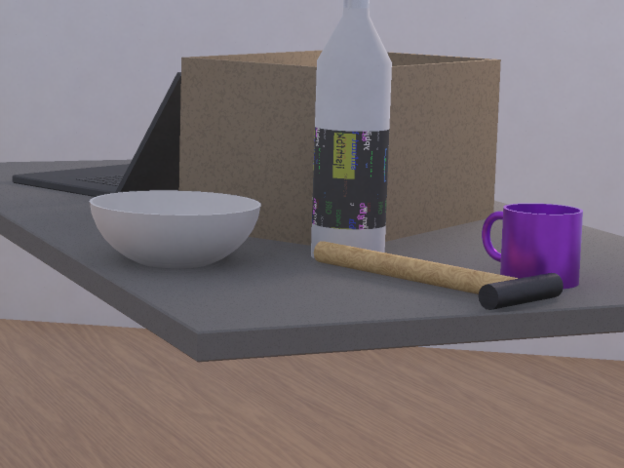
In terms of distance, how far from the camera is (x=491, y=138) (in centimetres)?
240.7

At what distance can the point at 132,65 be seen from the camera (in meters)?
5.249

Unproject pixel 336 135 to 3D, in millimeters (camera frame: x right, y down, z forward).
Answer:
(29, -115, 2018)

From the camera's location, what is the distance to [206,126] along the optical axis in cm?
222.3

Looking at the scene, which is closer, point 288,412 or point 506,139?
point 288,412

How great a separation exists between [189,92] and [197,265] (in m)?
0.340

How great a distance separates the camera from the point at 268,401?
178.90 inches

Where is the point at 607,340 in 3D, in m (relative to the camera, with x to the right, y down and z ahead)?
(0.872, 0.314, 5.133)

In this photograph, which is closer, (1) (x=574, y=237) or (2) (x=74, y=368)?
(1) (x=574, y=237)

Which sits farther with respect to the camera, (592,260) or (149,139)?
(149,139)

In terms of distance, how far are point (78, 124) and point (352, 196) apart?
337.9cm

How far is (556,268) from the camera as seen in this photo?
6.269 feet

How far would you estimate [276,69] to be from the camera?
215.2cm

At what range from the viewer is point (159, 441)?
13.595ft

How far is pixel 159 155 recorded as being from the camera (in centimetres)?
247.4

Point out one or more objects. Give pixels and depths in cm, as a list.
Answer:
- hammer [445, 275]: 188.7 cm
- bowl [175, 231]: 191.2 cm

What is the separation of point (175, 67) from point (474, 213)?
2945mm

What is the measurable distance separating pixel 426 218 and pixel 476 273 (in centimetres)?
42.3
